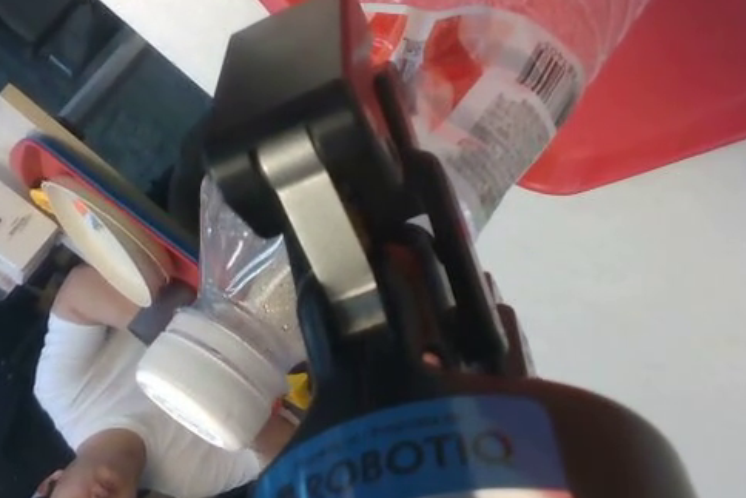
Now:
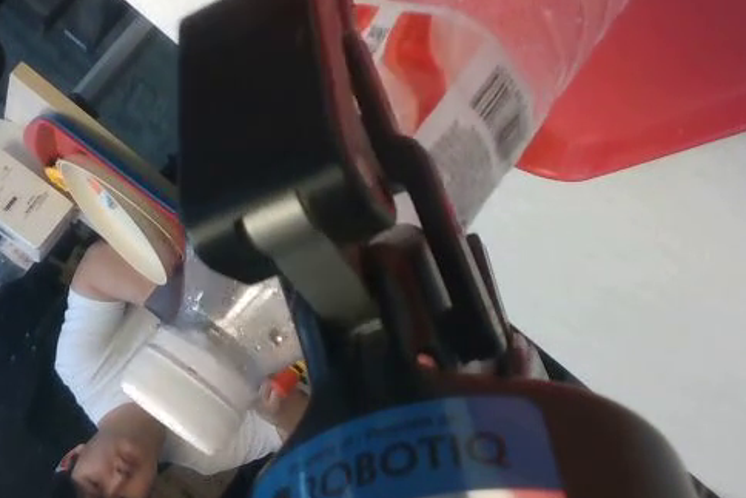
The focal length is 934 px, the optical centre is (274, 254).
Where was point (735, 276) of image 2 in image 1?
[723, 289]
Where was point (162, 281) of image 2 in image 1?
[147, 303]
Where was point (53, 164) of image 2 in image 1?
[38, 186]
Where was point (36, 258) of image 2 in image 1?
[18, 280]
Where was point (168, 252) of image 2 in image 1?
[154, 274]
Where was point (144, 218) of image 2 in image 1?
[130, 240]
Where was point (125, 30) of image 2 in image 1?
[109, 57]
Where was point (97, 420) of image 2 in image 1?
[76, 445]
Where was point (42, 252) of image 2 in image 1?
[25, 274]
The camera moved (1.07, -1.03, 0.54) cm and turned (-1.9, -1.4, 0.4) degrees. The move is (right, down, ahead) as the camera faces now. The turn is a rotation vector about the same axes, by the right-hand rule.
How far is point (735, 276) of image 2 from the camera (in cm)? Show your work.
Match in image 1: (723, 289)
Lens distortion: small
With the camera's turn undone = (723, 289) rotated by (1.9, 1.4, -0.4) degrees = (751, 255)
Disparity in y = 255 - 276 = -21 px
Pixels from centre = 255 - 254 = 1 px
Depth = (focal length * move down - pixels from centre * move ahead) / disparity = (934 * (-1.03) - 1 * 0.54) / (-21) = (-962.02 - 0.54) / (-21) = -962.56 / (-21) = 45.8 cm
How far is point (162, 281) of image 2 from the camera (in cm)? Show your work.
Match in image 1: (147, 303)
Lens distortion: small
With the camera's turn undone = (147, 303) rotated by (1.9, 1.4, -0.4) degrees = (171, 273)
Disparity in x = 171 - 162 = 9 px, too small to triangulate
Depth by eye: about 133.4 cm
